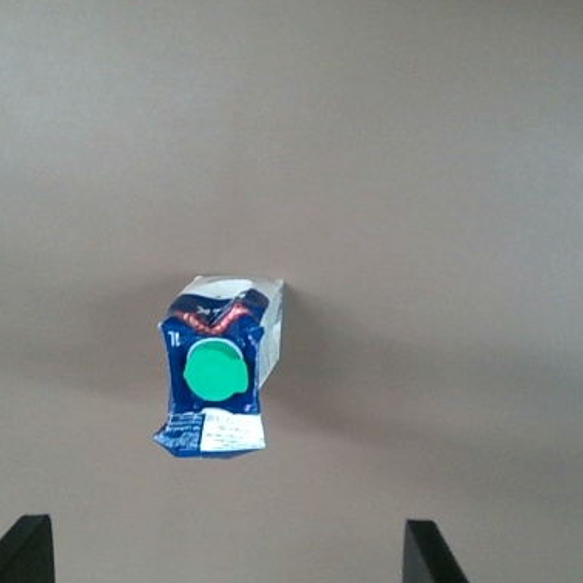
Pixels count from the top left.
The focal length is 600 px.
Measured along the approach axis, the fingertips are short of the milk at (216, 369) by 6.1 inches.
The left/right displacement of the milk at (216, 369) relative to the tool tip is 0.7 inches left.
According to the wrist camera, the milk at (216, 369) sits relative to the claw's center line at 0.6 inches up.
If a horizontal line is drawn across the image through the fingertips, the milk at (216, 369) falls above it.
